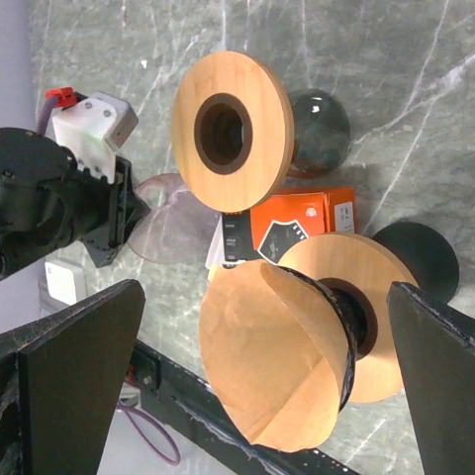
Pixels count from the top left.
> Distance the end effector must still advance to draw level with the brown paper filter at (x=272, y=336)?
5.0 cm.
